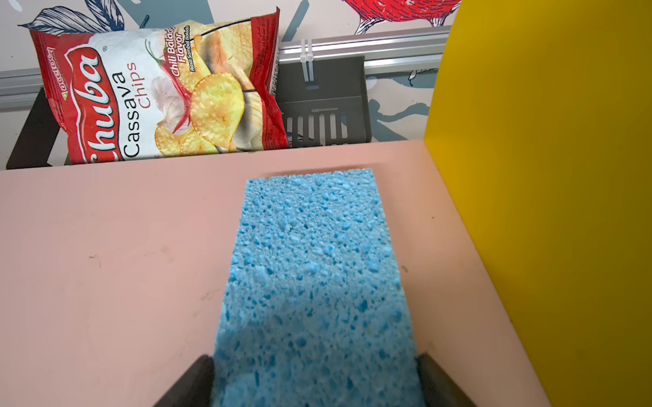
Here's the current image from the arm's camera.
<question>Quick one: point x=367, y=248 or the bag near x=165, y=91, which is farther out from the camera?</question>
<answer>I'd go with the bag near x=165, y=91.</answer>
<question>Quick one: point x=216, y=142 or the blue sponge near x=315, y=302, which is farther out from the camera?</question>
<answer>I'd go with point x=216, y=142.</answer>
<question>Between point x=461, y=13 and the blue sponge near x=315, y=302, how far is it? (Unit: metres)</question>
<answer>That's roughly 0.149 metres.</answer>
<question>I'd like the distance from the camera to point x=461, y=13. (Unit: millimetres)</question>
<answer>141 millimetres, roughly.</answer>
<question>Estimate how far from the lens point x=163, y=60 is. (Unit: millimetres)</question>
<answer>Its depth is about 266 millimetres.</answer>
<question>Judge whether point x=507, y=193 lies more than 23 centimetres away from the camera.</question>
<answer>No</answer>
